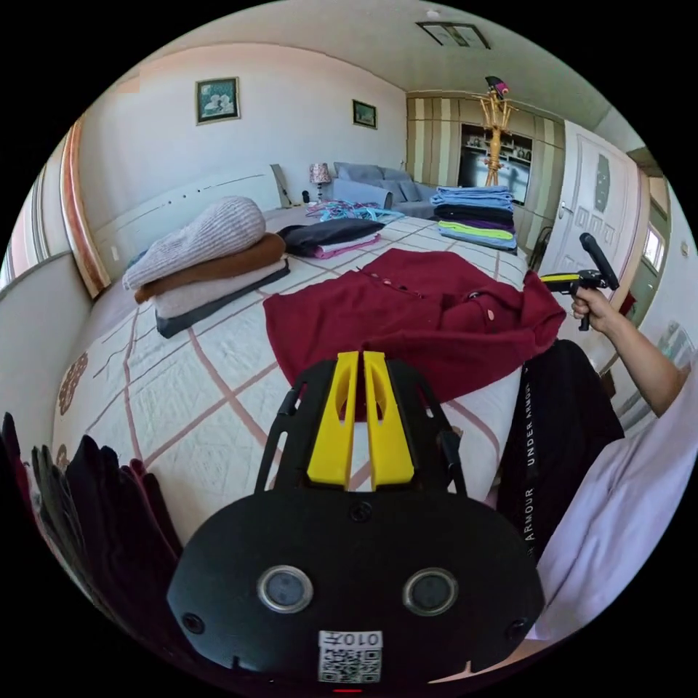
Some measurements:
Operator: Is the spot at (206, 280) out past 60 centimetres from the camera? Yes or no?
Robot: no
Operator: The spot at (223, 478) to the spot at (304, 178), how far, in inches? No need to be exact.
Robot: I get 116 inches.
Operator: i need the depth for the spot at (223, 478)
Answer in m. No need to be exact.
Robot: Close to 0.19 metres.
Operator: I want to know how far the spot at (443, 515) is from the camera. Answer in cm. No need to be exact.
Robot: Depth: 4 centimetres.
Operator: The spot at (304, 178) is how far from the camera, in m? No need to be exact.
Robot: About 1.93 metres from the camera.
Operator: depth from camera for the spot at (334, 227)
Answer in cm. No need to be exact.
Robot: 62 centimetres.
